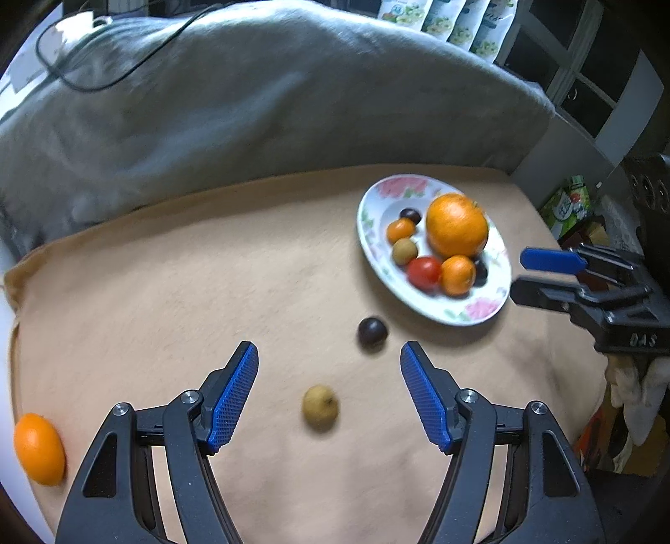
Say someone nudges the flowered plate at <458, 318> straight toward the middle of the picture. Would it slide right or left? -> left
If the image were flipped top to bottom before planning, on which side, left or right, would the flowered plate at <458, 318> appear? -> right
